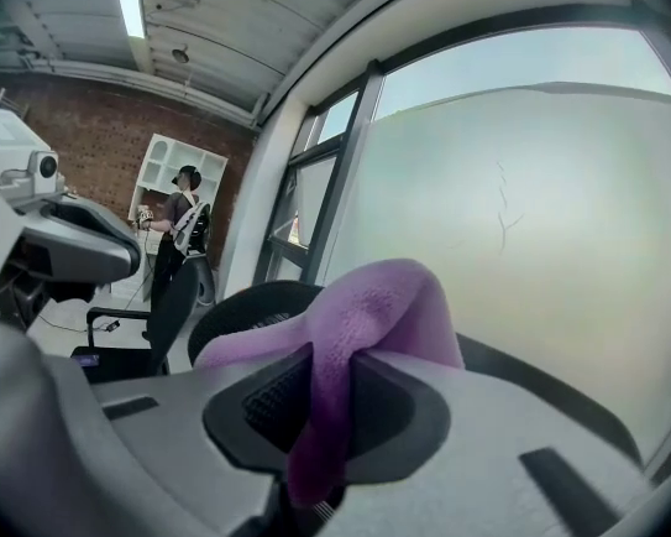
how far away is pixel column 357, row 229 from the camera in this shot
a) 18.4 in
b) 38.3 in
b) 38.3 in
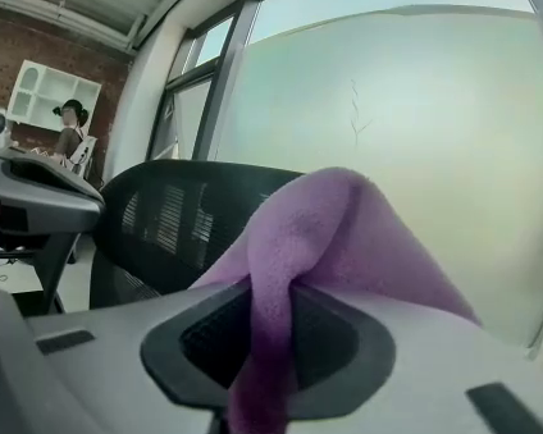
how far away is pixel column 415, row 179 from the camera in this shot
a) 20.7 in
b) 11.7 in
a) 20.7 in
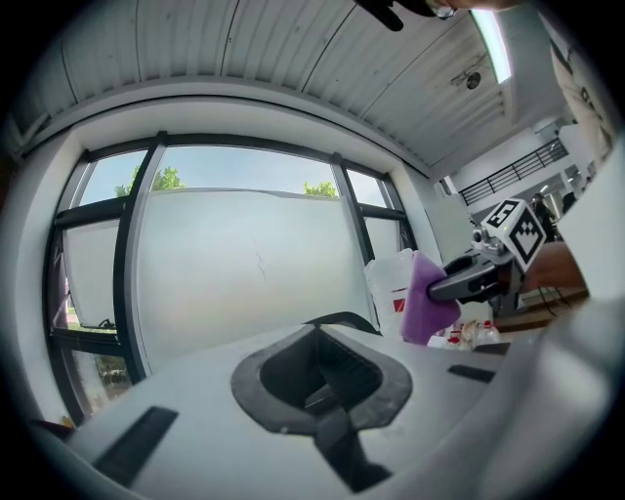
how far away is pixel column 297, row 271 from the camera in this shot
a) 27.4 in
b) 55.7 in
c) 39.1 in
c) 39.1 in
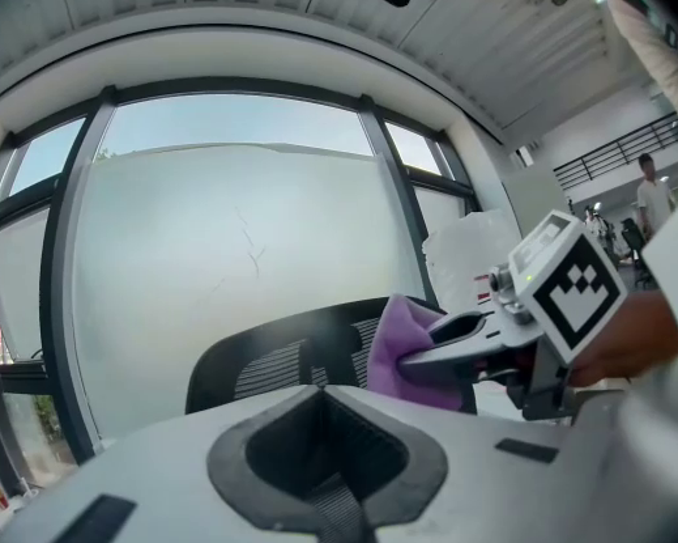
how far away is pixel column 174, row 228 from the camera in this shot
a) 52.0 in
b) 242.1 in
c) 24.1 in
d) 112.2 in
c) 24.1 in
